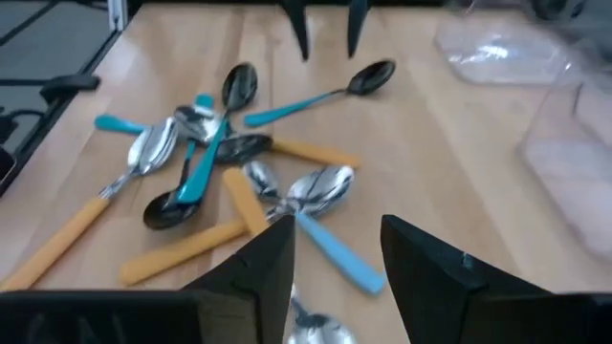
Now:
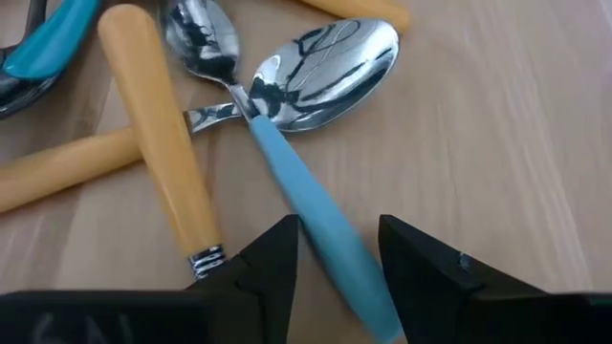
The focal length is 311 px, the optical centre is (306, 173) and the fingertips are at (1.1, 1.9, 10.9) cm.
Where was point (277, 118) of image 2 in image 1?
[303, 210]
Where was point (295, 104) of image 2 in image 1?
[311, 203]
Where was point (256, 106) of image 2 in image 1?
[292, 207]
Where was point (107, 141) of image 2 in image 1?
[227, 225]
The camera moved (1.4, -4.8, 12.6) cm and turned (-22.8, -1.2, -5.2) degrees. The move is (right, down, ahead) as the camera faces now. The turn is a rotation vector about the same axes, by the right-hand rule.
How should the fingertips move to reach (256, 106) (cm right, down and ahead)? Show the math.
Match in image 1: (292, 207)
Lens distortion: small
With the camera's turn undone = (292, 207) rotated by (22.8, 1.2, 5.2) degrees = (301, 80)
Disparity in x = 301 − 256 = 45 px
Pixels from centre = 301 − 306 = -5 px
Depth = (focal length × move right − pixels from centre × move ahead) ÷ disparity = (311 × 1.4 − (-5) × 12.6) ÷ 45 = (435.4 − (-63)) ÷ 45 = 498.4 ÷ 45 = 11.1 cm
Right of the camera = (x − centre x) × depth ÷ focal length = (256 − 306) × 11.1 ÷ 311 = -1.8 cm
Down from the camera = (y − centre y) × depth ÷ focal length = (106 − 173) × 11.1 ÷ 311 = -2.4 cm
From the fingertips = (right, down, depth) − fingertips = (-1.8, -2.4, 11.1) − (1.1, 1.9, 10.9) = (-2.9, -4.3, 0.2) cm
Between the fingers? no
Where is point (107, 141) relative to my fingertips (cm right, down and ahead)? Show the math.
Match in image 1: (227, 225)
Lens distortion: small
With the camera's turn undone = (227, 225) rotated by (22.8, 1.2, 5.2) degrees = (234, 92)
Disparity in x = 234 − 107 = 127 px
Pixels from centre = 234 − 306 = -72 px
Depth = (focal length × move right − pixels from centre × move ahead) ÷ disparity = (311 × 1.4 − (-72) × 12.6) ÷ 127 = (435.4 − (-907.2)) ÷ 127 = 1342.6 ÷ 127 = 10.6 cm
Right of the camera = (x − centre x) × depth ÷ focal length = (107 − 306) × 10.6 ÷ 311 = -6.8 cm
Down from the camera = (y − centre y) × depth ÷ focal length = (141 − 173) × 10.6 ÷ 311 = -1.1 cm
From the fingertips = (right, down, depth) − fingertips = (-6.8, -1.1, 10.6) − (1.1, 1.9, 10.9) = (-7.9, -3.0, -0.3) cm
Between the fingers? no
